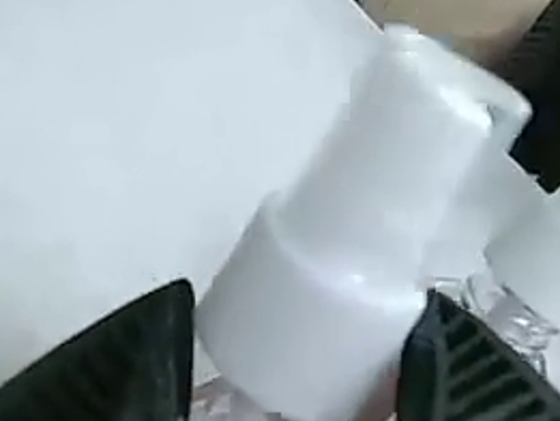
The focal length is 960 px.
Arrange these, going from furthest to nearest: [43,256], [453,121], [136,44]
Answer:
[136,44]
[43,256]
[453,121]

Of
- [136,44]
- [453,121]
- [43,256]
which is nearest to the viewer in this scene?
[453,121]

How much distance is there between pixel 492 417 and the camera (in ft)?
0.36

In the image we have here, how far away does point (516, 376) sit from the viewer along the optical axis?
0.12 metres

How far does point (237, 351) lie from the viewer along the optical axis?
126mm

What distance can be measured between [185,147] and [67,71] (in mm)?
53

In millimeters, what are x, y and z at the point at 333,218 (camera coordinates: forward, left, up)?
(118, -7, -1)

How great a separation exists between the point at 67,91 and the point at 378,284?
256 millimetres

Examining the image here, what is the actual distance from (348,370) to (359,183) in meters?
0.03

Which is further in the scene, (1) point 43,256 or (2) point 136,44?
(2) point 136,44

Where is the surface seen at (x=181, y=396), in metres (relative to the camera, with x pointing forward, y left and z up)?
(0.130, 0.013, -0.025)

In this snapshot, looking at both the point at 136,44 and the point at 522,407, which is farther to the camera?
the point at 136,44

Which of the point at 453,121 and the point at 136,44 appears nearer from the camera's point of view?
the point at 453,121

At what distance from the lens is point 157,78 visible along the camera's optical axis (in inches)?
15.59

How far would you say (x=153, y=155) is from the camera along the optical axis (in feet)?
1.17

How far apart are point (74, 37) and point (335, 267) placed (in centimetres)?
28.9

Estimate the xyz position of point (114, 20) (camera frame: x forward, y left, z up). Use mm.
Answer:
(410, 71, 81)

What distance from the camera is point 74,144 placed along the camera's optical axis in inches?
13.25

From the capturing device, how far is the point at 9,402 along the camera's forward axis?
0.10 metres

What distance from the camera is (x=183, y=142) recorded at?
37.3 centimetres

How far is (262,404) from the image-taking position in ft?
0.42
